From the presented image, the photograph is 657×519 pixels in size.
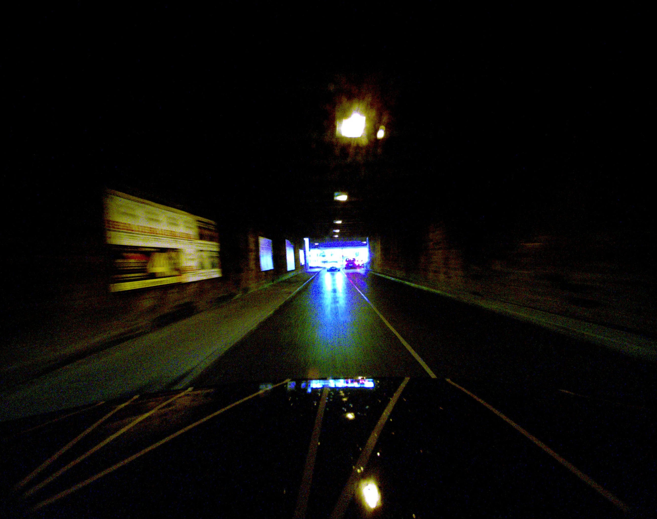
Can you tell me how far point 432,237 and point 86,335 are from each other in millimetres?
11988

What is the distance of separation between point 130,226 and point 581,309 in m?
8.82

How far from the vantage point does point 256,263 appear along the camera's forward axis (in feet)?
37.2

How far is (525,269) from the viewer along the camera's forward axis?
5858mm

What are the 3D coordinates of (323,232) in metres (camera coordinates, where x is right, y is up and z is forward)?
(-0.73, 3.21, 24.87)

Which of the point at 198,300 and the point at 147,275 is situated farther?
the point at 198,300

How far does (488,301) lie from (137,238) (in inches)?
368

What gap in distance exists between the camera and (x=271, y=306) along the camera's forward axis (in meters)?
7.85

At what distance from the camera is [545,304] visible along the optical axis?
531 cm

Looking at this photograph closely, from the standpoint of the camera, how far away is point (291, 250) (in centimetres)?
2047

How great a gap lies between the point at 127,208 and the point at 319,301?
6.57 metres

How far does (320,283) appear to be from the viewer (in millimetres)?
16322

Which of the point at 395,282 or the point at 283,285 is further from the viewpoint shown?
the point at 395,282

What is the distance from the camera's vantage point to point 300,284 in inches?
576

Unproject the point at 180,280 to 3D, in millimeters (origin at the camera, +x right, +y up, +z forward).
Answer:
(-3605, -441, 5564)

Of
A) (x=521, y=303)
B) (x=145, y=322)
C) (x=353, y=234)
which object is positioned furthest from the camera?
(x=353, y=234)

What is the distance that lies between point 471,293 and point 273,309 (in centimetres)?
685

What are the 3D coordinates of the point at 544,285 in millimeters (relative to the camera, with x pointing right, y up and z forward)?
(4942, -539, 5300)

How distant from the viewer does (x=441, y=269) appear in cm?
1046

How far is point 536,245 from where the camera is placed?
5592 millimetres

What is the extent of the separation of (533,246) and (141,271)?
28.7ft

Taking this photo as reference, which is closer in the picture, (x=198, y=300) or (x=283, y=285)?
(x=198, y=300)

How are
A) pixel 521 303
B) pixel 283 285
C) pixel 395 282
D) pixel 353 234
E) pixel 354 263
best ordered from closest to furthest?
pixel 521 303 → pixel 283 285 → pixel 395 282 → pixel 353 234 → pixel 354 263
